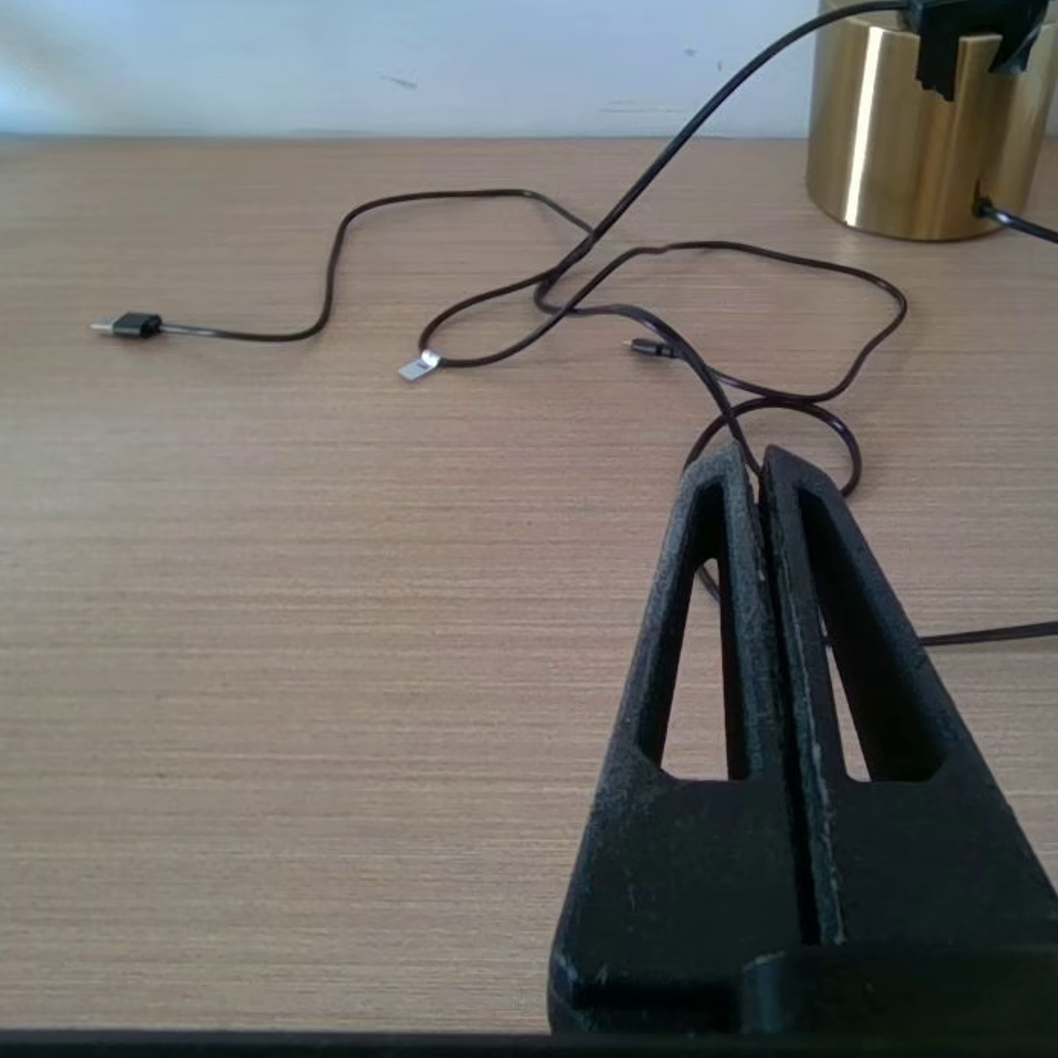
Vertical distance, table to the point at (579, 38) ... 0.056 m
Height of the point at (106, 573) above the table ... 0.000 m
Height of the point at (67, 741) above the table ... 0.000 m
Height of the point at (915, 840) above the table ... 0.214 m
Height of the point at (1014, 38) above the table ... 0.107 m
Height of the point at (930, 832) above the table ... 0.214 m
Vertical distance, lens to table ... 0.288 m
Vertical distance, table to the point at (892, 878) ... 0.215 m
